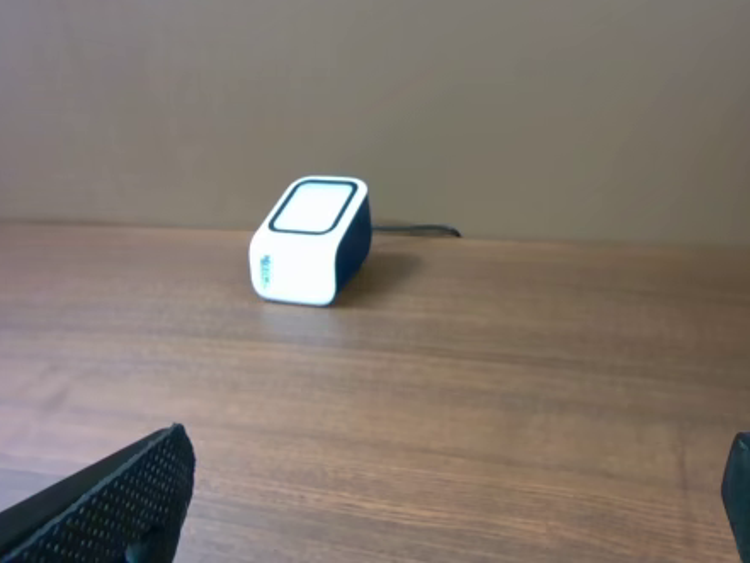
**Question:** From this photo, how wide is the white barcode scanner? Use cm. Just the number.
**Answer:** 11.0

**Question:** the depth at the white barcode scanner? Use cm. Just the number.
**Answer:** 50.1

